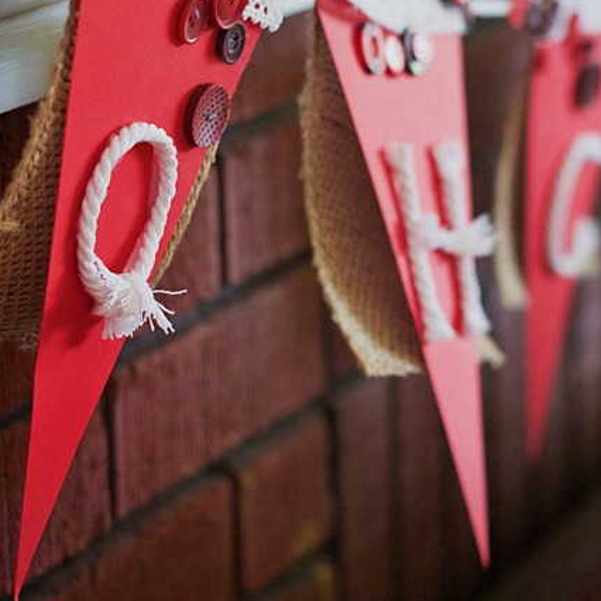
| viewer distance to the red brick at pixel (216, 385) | 96.3 centimetres |
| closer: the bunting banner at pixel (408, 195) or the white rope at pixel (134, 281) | the white rope |
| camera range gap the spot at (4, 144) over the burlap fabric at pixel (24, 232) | 11.0 centimetres |
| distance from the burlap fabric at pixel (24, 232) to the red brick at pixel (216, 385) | 28.1 centimetres |
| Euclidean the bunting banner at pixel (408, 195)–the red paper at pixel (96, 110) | 17.7 centimetres |
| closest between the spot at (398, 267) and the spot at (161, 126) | the spot at (161, 126) |
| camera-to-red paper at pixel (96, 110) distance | 68.0 centimetres |
